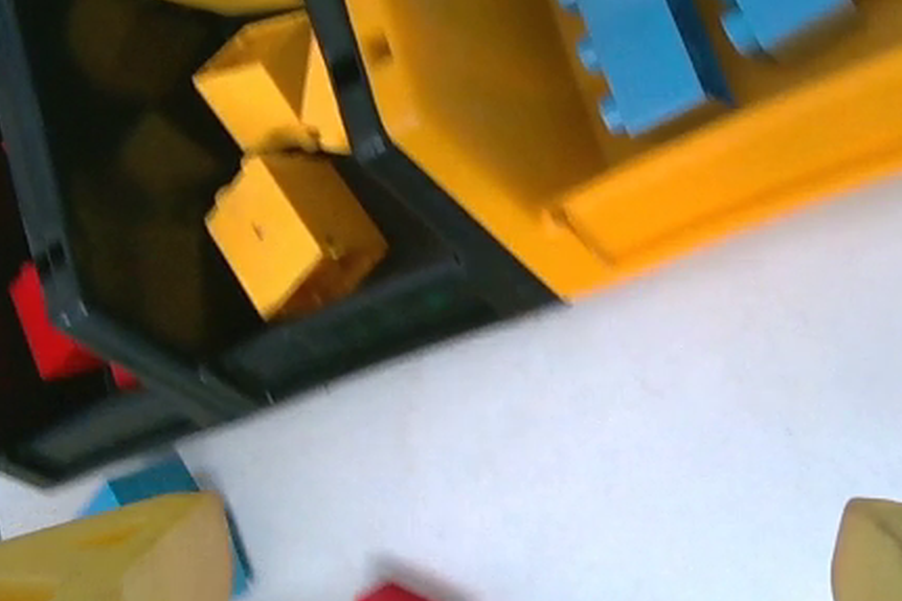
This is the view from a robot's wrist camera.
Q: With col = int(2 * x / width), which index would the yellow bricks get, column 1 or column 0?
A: column 0
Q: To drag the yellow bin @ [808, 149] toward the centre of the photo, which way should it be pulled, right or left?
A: left
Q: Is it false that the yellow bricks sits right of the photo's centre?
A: yes
